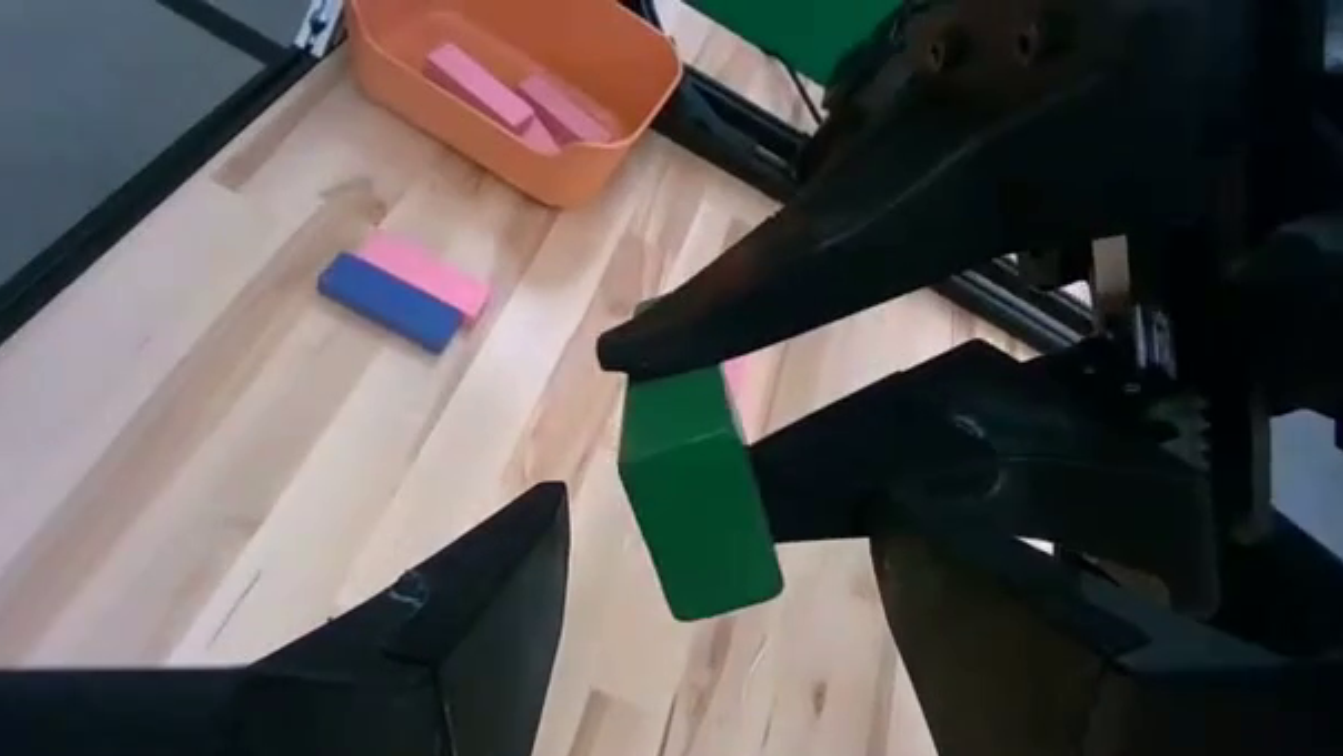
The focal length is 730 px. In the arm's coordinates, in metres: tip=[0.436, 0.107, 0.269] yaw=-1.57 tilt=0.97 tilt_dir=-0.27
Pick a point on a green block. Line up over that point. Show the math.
Green block: pixel (701, 501)
Spot straight below the gripper: (473, 738)
Offset right in the picture ≈ -0.014 m (measured parallel to the ground, though from here the point appears right of the landing spot)
Offset up in the picture ≈ -0.008 m (measured parallel to the ground, though from here the point appears above the landing spot)
Picture right, in the arm's axes = (cos(yaw), sin(yaw)) = (cos(-1.57), sin(-1.57)) = (0.001, -1.000)
Picture up, in the arm's axes = (-sin(yaw), cos(yaw)) = (1.000, 0.001)
Move = offset right × picture right + offset up × picture up = -0.014 × (0.001, -1.000) + (-0.008) × (1.000, 0.001) = (-0.008, 0.014) m
Target = tip + move = (0.436, 0.107) + (-0.008, 0.014) = (0.428, 0.121) m
Distance to move = √((-0.008)² + 0.014²) = 0.016 m
Lined up before the move (within 0.02 m)? 0.016 < 0.02, so yes
